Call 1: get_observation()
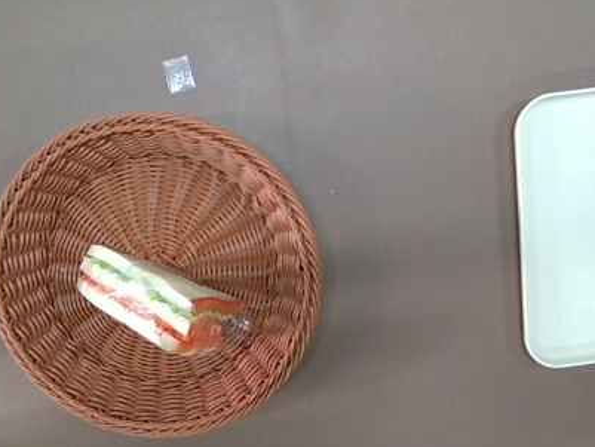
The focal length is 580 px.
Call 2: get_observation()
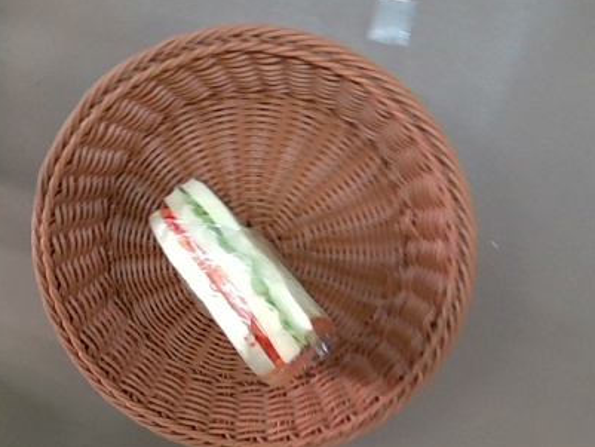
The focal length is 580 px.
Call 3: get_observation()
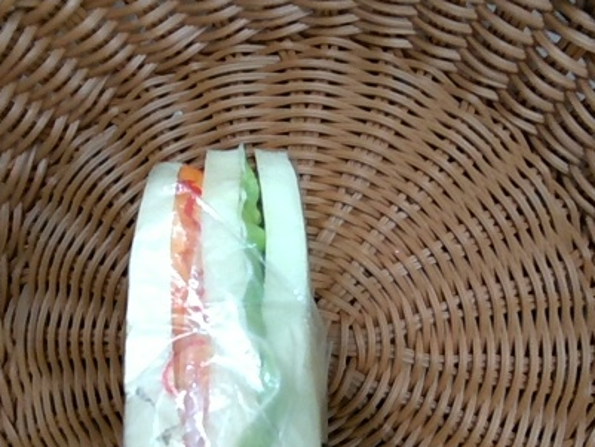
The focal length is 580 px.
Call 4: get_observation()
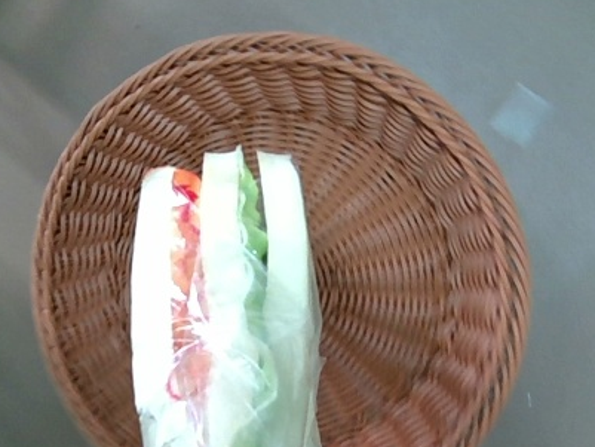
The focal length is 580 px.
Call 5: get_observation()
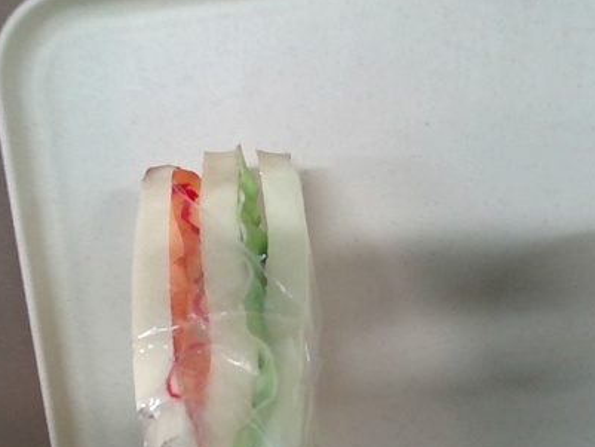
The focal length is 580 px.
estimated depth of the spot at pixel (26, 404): 23.6 centimeters
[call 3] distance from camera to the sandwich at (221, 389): 12.2 centimeters
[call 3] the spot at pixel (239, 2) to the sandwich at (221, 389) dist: 13.4 centimeters
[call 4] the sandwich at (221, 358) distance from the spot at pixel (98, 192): 26.7 centimeters
